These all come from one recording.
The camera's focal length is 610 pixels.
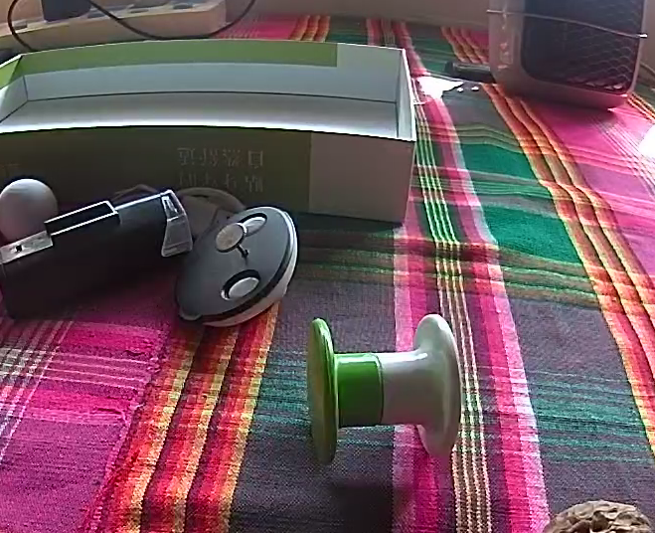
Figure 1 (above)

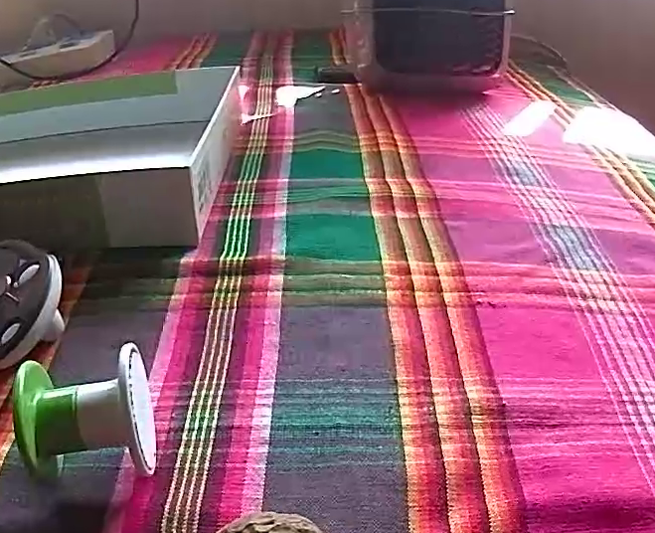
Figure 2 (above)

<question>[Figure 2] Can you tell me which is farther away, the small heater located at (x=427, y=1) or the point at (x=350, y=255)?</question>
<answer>the small heater located at (x=427, y=1)</answer>
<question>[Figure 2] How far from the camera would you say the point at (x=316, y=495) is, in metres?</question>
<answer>0.143 meters</answer>
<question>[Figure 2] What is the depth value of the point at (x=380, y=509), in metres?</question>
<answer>0.140 meters</answer>
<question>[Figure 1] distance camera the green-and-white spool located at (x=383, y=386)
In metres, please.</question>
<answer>0.131 meters</answer>
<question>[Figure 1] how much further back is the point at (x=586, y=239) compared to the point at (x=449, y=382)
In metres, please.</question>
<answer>0.115 meters</answer>
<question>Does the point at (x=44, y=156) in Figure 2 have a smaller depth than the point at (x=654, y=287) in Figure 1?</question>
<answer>nope</answer>
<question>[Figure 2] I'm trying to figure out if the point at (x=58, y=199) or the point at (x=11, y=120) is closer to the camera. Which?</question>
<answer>the point at (x=58, y=199)</answer>
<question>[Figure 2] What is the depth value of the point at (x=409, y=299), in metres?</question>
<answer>0.213 meters</answer>
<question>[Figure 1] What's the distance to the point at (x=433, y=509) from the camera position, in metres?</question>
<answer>0.129 meters</answer>
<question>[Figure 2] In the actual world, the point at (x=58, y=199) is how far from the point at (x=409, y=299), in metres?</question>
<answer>0.141 meters</answer>
